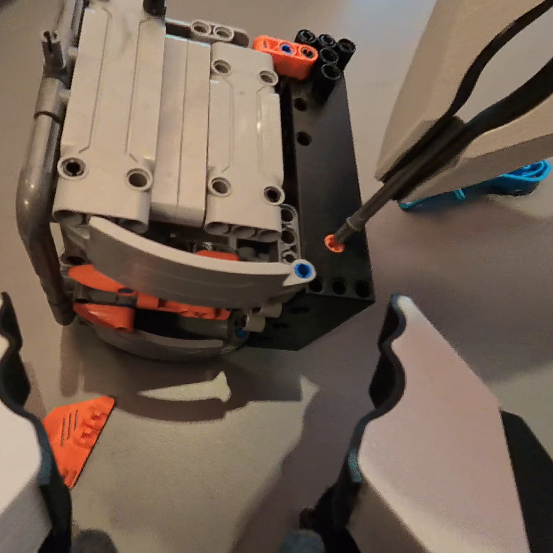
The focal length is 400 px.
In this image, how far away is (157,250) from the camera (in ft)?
0.304

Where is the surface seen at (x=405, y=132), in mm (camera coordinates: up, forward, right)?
(35, 115, 30)

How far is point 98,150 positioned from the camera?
10.0 centimetres

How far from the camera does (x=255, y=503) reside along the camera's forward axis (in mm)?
156

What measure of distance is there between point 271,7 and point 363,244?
9.68 inches

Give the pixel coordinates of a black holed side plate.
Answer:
(323, 179)

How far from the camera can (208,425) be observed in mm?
165

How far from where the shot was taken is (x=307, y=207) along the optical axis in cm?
13.9

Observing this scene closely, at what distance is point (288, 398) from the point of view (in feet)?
0.593

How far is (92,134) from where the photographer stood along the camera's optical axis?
10.2cm

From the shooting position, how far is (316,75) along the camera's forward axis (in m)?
0.163

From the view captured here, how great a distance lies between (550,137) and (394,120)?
0.111 ft

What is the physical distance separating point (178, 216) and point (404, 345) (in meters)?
0.067

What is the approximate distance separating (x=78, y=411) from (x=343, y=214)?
5.02 inches

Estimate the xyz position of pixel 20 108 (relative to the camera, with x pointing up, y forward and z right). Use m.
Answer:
(0.095, 0.218, -0.147)

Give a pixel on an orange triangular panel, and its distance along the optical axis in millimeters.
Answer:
(77, 437), 143 millimeters
